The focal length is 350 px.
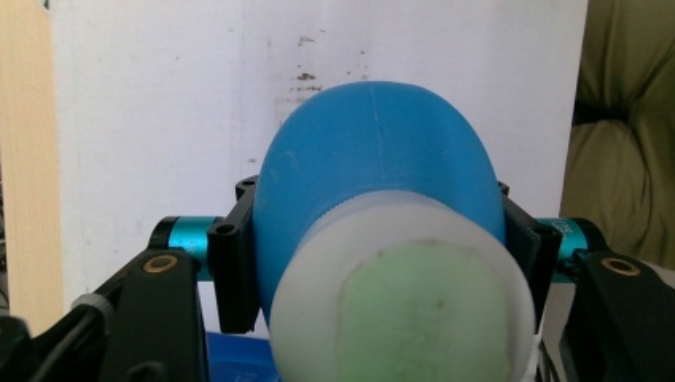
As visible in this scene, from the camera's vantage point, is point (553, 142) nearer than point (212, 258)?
No

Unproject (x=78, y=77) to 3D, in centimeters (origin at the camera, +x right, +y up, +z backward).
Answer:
(-26.5, 11.7, -35.0)

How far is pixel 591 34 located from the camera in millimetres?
401

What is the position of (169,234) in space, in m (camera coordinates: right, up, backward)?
(-0.043, -0.011, -0.087)

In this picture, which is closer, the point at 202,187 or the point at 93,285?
the point at 202,187

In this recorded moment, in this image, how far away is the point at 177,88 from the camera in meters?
0.339

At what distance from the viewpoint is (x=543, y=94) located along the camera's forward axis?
0.301 m

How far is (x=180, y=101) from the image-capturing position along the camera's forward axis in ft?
1.115

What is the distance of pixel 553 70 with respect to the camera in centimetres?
29.8

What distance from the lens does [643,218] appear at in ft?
1.301

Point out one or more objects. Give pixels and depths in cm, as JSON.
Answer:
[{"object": "white cap", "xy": [398, 293], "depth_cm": 5.8}]

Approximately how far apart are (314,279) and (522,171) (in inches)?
11.95

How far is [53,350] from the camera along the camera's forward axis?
6.2 cm

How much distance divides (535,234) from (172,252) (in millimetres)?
85

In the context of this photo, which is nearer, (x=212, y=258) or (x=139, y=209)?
(x=212, y=258)

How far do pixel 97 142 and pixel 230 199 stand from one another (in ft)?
0.504

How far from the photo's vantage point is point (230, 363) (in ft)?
1.049

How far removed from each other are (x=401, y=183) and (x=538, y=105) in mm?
284
